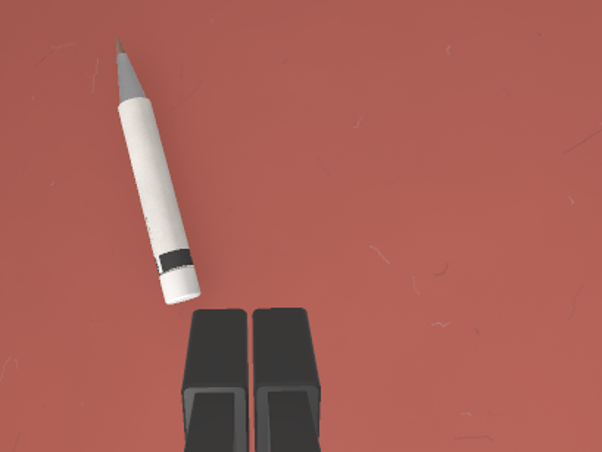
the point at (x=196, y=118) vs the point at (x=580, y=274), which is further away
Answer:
The point at (x=196, y=118) is further.
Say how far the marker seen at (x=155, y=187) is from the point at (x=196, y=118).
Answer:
Close to 1.7 inches.
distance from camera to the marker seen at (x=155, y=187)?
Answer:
It's roughly 10.6 inches from the lens.
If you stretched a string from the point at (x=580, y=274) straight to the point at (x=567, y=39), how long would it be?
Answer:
~3.8 inches
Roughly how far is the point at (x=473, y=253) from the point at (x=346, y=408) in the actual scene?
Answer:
About 3.4 inches.
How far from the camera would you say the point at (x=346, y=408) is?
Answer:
It's roughly 10.0 inches from the lens.
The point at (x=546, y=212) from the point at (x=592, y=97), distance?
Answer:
Best guess: 2.0 inches.
